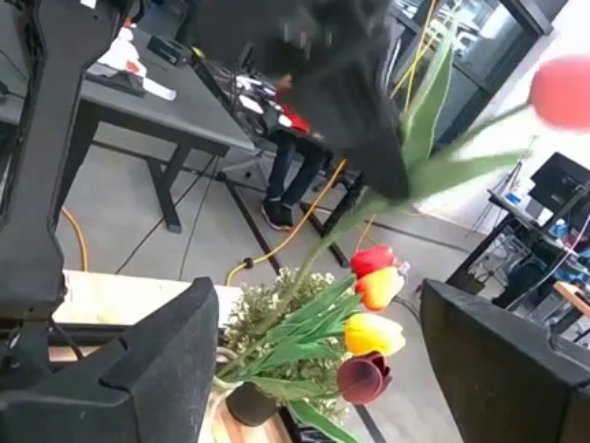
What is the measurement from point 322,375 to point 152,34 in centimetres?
113.6

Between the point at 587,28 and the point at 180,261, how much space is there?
4.942 m

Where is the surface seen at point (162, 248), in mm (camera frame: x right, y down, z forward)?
(-673, 138, 2233)

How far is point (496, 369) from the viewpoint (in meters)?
0.075

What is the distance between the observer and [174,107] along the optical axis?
94.8cm

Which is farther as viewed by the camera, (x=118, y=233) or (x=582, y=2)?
(x=582, y=2)

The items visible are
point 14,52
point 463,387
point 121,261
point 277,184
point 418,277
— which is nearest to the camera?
point 463,387

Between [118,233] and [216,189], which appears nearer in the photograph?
[118,233]

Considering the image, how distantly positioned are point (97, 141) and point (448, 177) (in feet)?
9.313

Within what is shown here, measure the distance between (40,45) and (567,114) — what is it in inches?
15.84

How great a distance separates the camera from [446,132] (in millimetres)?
5437

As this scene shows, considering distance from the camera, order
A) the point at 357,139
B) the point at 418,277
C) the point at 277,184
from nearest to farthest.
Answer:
1. the point at 357,139
2. the point at 277,184
3. the point at 418,277

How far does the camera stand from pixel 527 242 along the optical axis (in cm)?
308.6

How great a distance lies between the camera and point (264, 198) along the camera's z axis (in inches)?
127.81

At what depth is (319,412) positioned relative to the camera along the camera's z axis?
0.490m

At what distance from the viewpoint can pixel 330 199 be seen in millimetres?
3760

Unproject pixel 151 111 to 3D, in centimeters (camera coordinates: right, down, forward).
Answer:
(-28.5, -21.7, 87.0)

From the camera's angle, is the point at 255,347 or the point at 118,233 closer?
the point at 255,347

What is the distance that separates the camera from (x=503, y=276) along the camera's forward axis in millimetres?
3540

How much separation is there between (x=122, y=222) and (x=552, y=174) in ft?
9.128

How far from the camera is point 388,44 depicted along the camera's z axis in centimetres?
18.1

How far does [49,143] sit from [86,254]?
5.483 ft

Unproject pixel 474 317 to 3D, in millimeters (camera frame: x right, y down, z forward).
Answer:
(33, 18, 83)
